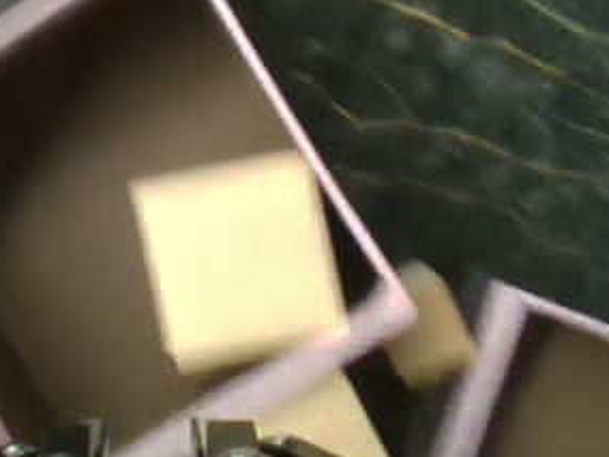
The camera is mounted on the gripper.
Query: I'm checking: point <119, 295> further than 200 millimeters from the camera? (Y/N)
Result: Y
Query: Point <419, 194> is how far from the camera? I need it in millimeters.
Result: 391 millimeters
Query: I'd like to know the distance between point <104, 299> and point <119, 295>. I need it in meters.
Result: 0.006 meters
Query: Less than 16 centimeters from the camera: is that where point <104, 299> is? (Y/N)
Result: N
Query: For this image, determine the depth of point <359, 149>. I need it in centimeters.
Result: 38.7 centimeters
